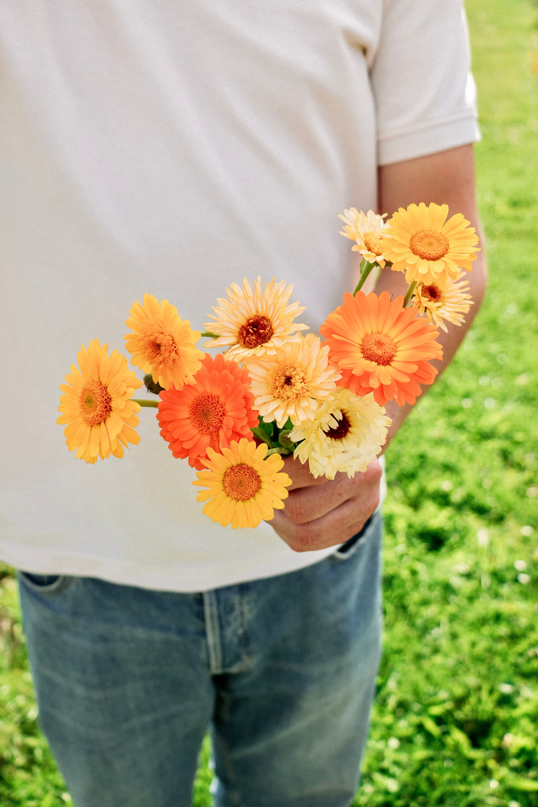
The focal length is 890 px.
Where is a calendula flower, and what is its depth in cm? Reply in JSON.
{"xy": [98, 403], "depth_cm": 54.5}
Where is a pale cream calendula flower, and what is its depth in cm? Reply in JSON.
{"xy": [254, 319], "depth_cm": 57.1}
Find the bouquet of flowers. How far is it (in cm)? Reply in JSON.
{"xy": [280, 368], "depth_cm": 55.4}
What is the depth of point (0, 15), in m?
0.725
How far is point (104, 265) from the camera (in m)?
0.783
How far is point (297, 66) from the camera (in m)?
0.783
